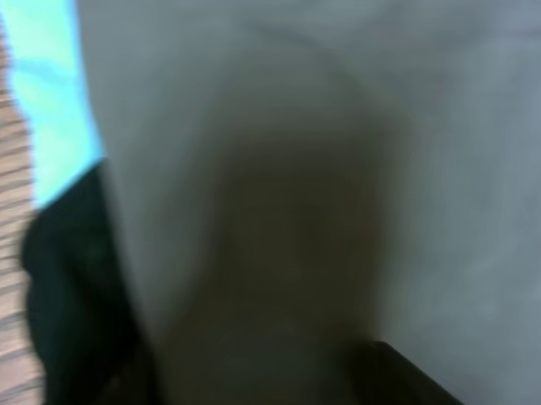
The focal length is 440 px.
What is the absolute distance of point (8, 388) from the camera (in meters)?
0.12

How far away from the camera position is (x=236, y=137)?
0.13 metres

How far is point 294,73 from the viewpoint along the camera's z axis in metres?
0.13

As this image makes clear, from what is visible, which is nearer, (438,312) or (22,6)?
(22,6)

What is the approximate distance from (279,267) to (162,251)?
0.04m

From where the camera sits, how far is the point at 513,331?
144mm

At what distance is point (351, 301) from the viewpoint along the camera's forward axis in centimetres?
13.5

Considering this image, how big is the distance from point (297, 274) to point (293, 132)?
4.3 cm

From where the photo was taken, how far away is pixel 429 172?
13.9 cm

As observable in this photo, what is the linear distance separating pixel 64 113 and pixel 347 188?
86 millimetres

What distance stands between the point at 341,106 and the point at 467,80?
4.2 cm

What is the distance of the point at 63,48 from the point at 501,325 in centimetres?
15.8

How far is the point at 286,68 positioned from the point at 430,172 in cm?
5.5

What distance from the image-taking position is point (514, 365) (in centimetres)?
14.4

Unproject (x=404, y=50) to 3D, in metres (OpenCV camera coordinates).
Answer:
(0.041, -0.047, 0.137)

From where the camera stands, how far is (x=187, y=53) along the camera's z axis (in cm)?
12.8

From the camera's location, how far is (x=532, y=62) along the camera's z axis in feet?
0.47

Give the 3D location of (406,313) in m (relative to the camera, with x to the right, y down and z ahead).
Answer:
(0.042, 0.035, 0.138)

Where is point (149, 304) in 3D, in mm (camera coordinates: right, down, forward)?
(-34, 29, 123)

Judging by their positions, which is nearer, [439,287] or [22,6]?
[22,6]
